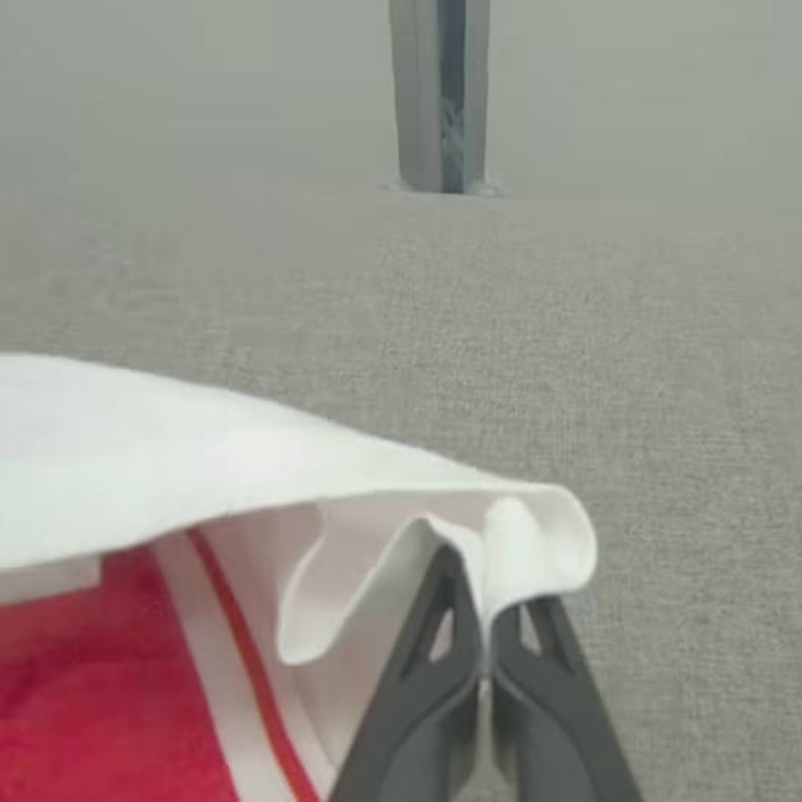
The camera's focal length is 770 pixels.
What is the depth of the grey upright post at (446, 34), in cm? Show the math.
True size ~ 7.2 cm
Endpoints: (391, 34), (489, 34)
Apparent size = 489 - 391 = 98 px
Depth = focal length * true size / apparent size = 770 * 7.2 / 98 = 56.6 cm
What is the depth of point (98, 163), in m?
0.64
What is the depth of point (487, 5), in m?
0.55
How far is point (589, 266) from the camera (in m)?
0.30
